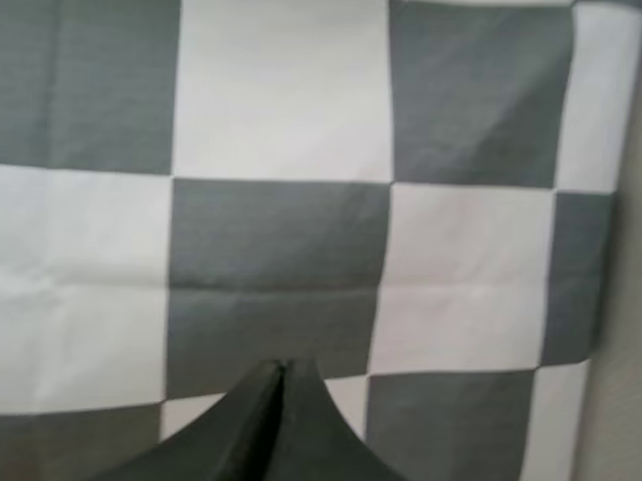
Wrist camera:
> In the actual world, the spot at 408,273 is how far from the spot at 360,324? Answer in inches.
I'd say 2.1 in.
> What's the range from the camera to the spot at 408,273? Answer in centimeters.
I'd say 39.7 cm.
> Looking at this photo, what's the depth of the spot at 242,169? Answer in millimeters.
Around 355 mm.
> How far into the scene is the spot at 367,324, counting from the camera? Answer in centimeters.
The spot at 367,324 sits about 39.9 cm away.
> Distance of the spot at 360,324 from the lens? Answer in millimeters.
The camera is 397 mm from the spot at 360,324.
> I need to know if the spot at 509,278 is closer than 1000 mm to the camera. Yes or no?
yes
